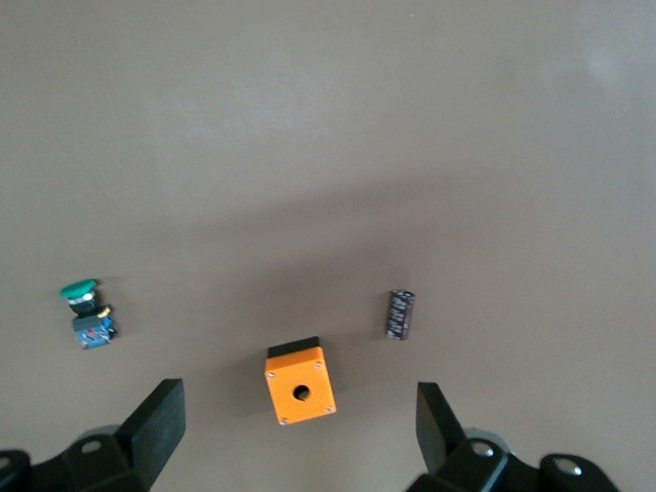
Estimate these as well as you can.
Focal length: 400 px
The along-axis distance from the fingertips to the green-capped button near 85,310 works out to 11.8 in.
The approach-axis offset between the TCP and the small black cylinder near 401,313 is 13.9 in.
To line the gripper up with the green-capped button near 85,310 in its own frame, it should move 10.9 in to the left and 1.9 in down.
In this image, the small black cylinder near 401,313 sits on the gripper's right.
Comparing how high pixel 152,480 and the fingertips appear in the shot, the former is lower.
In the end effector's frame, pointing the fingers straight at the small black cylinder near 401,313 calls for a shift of 4.2 in to the right and 2.7 in down.
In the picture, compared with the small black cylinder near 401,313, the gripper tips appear lower.
